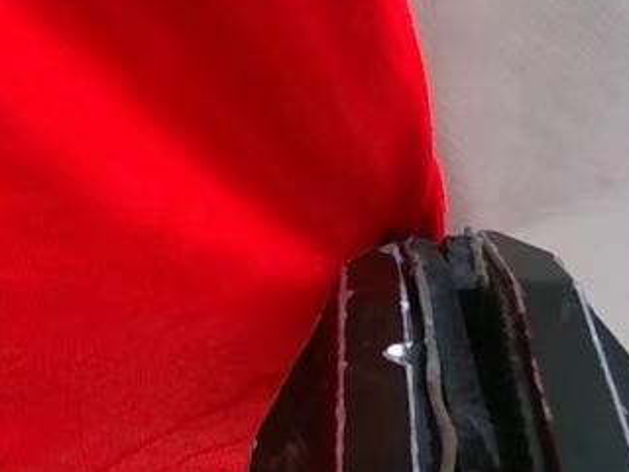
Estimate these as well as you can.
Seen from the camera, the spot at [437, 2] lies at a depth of 7.9 centimeters.
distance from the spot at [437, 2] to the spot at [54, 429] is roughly 6.8 centimeters
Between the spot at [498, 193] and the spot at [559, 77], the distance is 1.7 centimeters.
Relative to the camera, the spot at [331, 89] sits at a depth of 8.1 centimeters.
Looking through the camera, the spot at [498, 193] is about 9.6 centimeters away.
